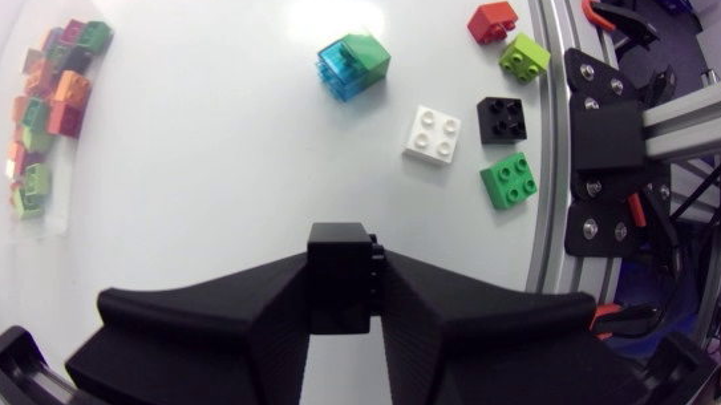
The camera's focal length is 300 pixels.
Q: I'm trying to figure out if the black brick at (337, 247) or the spot at (449, 44) is closer to the camera. Which?
A: black brick at (337, 247)
Q: How distant is the black brick at (337, 247) from the spot at (453, 116)? Use m. Digits only.
A: 0.166
Q: Range to the spot at (299, 9)? Use m. Digits only.
A: 0.208
